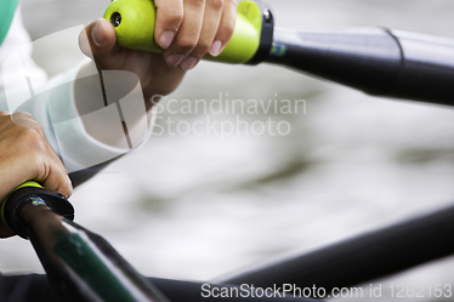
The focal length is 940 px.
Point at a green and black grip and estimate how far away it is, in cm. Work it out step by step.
Position in the image: (236, 50)
Edge pixels: (105, 17), (272, 38)
Size in pixels = √((272 - 105)² + (38 - 17)²) = 168 px
Real size ≈ 14.5 cm
Distance = focal length · real size / size in pixels = 940 · 14.5 / 168 = 81.1 cm
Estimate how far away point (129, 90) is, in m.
0.84
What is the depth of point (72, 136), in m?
0.88
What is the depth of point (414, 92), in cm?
84.9
